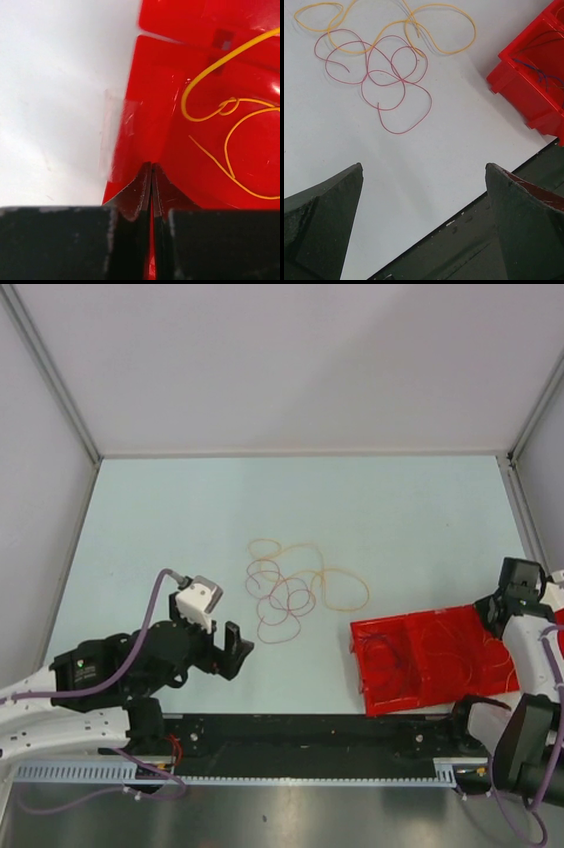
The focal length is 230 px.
Give me the range from the camera to the bin at pixel (157, 105).
Answer: 17.3 cm
Order the spot at pixel (44, 182) and the spot at pixel (119, 100) by distance to the camera: which is closest?
Answer: the spot at pixel (119, 100)
which one is more distant the spot at pixel (207, 86) or the spot at pixel (51, 56)
Answer: the spot at pixel (51, 56)
What's the depth to the spot at pixel (233, 200)?
Answer: 18.4 cm
What distance separates the spot at pixel (227, 96) from the camera?
Answer: 16.3 cm
depth from camera for the spot at pixel (244, 164)
Answer: 17.3 cm
